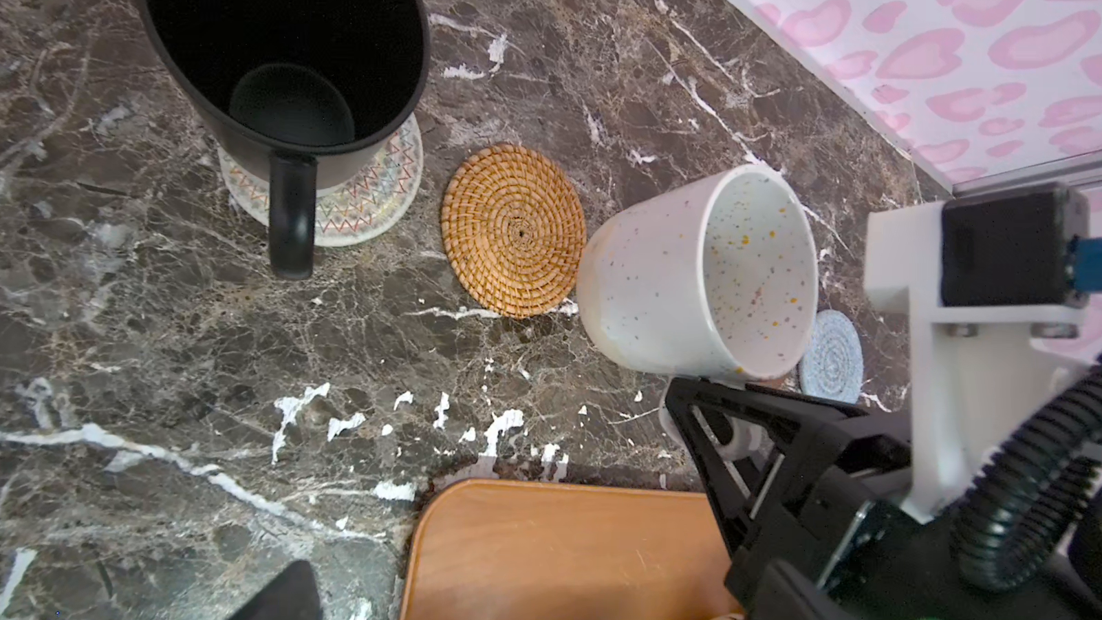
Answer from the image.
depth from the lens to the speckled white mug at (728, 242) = 0.26m.
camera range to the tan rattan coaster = 0.31m.
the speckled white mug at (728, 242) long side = 0.12m.
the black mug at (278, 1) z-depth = 0.20m.
